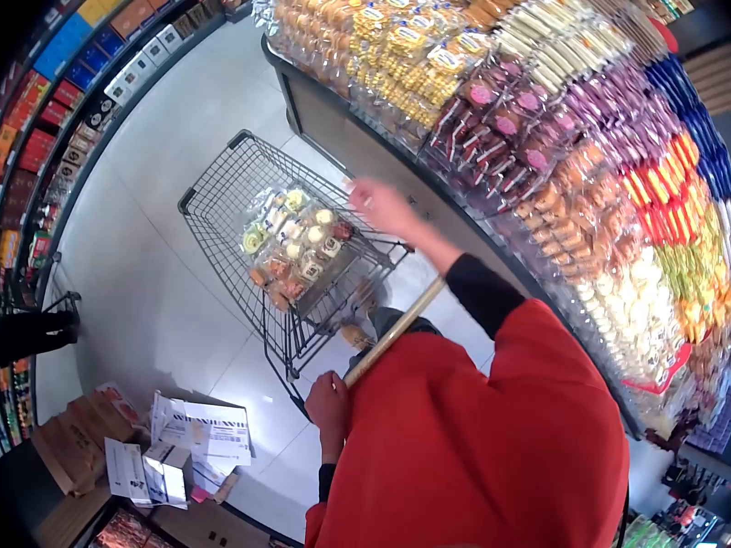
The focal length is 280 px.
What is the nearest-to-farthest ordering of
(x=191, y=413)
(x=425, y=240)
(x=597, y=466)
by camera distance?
(x=597, y=466) → (x=425, y=240) → (x=191, y=413)

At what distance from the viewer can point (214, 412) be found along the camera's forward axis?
1.449 m

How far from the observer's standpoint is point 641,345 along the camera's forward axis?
0.565 m

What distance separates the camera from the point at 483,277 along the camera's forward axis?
446mm

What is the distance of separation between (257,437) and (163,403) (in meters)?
0.682

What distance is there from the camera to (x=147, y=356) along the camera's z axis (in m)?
1.590

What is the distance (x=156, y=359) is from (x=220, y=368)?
2.018 ft

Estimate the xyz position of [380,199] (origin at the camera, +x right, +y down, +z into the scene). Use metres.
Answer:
(0.026, -0.132, 0.488)

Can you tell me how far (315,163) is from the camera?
5.086 ft

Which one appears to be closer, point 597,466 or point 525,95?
point 597,466

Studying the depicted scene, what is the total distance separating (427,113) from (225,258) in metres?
0.778

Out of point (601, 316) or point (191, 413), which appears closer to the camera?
point (601, 316)

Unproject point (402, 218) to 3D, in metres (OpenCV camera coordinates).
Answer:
(0.062, -0.096, 0.476)

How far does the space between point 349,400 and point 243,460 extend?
4.956ft

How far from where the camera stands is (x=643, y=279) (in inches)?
19.96

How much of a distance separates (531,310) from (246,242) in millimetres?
1000

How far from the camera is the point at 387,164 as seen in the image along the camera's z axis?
3.432 feet

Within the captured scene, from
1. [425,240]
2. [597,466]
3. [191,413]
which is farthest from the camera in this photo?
[191,413]

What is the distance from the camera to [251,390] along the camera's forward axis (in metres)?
1.518

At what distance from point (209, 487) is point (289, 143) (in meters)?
2.337

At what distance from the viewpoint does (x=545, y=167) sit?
1.543 feet

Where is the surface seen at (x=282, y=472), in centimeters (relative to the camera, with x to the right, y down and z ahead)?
(-60.5, 135.3, 153.5)

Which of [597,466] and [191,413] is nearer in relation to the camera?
[597,466]
